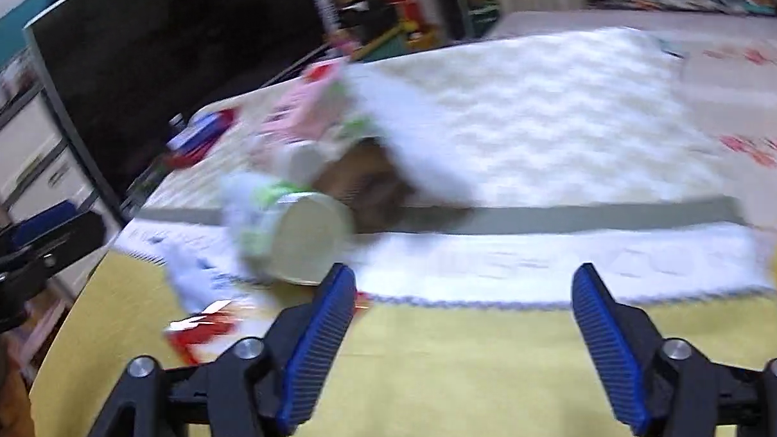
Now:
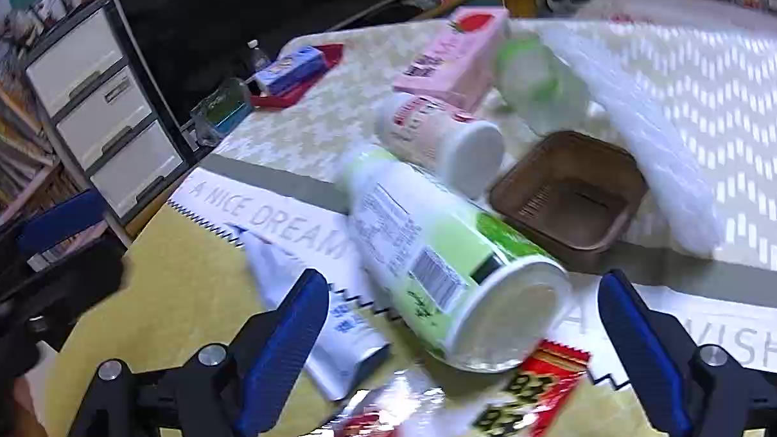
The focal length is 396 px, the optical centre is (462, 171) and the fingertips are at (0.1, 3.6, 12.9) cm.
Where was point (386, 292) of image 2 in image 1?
[252, 269]
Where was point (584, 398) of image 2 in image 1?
[368, 311]
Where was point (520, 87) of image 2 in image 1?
[349, 116]
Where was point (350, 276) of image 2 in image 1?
[233, 265]
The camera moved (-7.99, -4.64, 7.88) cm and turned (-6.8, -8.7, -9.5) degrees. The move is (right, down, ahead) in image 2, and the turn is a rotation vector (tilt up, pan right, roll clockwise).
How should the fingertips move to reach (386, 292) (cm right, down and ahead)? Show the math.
Same point in image 1: (252, 269)
Lens distortion: noticeable, but triangulation still works here
With the camera's turn undone = (252, 269) rotated by (6.8, 8.7, 9.5) degrees = (318, 188)
Shift in y = 188 - 292 = -104 px
Pixels from centre = 188 - 171 = 17 px
Depth = (focal length × move down - pixels from centre × move ahead) / shift = (396 × (-4.64) - 17 × 7.88) / (-104) = (-1837.44 - 133.96) / (-104) = -1971.4 / (-104) = 19.0 cm
Right of the camera ≈ -3.8 cm
Down from the camera ≈ 6.0 cm
From the fingertips = (right, down, depth) - fingertips = (-3.8, 6.0, 19.0) - (0.1, 3.6, 12.9) = (-3.9, 2.4, 6.1) cm
Between the fingers? no
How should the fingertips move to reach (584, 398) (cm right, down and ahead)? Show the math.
Same point in image 1: (368, 311)
Lens distortion: too large to triangulate
Depth by eye ≈ 13.6 cm
Right of the camera ≈ 4.9 cm
Down from the camera ≈ 9.2 cm
From the fingertips = (right, down, depth) - fingertips = (4.9, 9.2, 13.6) - (0.1, 3.6, 12.9) = (4.8, 5.6, 0.7) cm
Between the fingers? no
